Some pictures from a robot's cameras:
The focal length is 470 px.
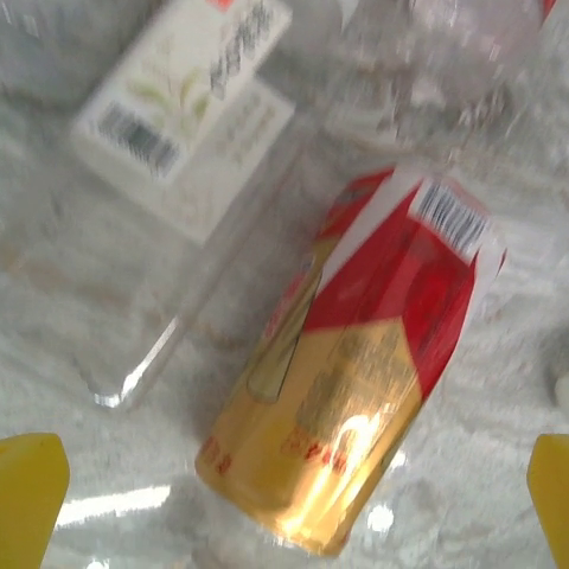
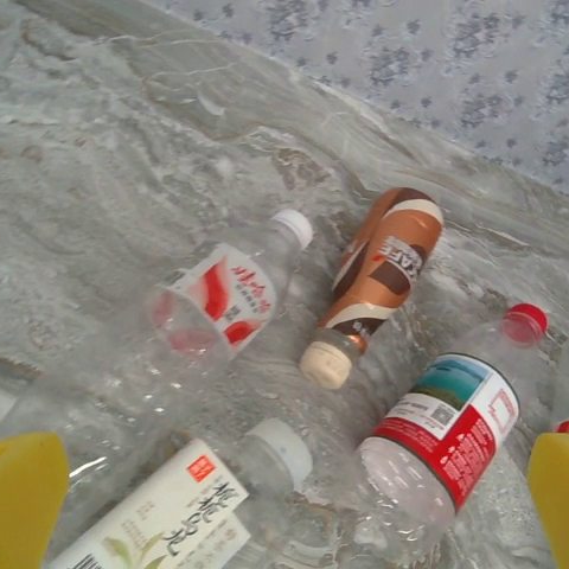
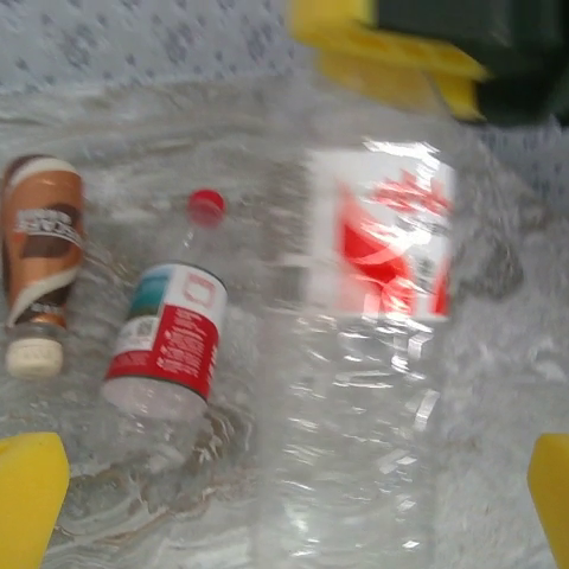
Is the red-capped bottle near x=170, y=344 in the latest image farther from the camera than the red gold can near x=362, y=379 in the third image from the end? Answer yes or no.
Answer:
Yes
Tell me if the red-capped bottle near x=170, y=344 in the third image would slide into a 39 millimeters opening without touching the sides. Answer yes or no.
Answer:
No
